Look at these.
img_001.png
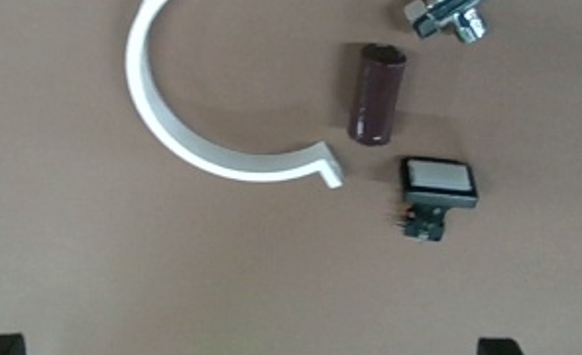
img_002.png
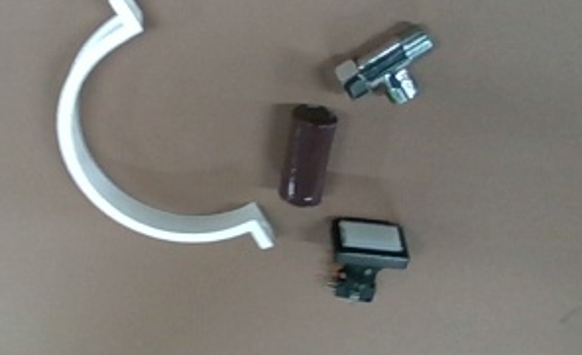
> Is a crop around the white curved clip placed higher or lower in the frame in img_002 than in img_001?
lower
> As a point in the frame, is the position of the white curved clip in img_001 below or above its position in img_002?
above
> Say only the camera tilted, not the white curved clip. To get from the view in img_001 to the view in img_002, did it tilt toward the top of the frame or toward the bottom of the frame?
toward the top of the frame
